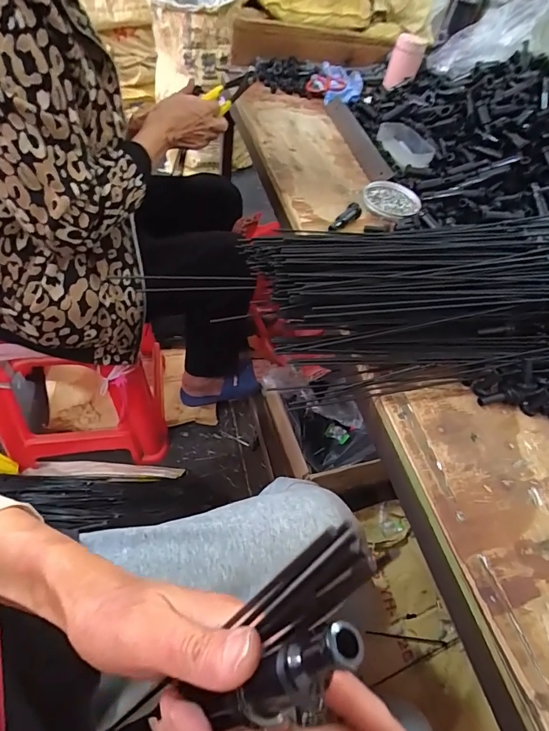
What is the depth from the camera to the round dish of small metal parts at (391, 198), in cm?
67.0
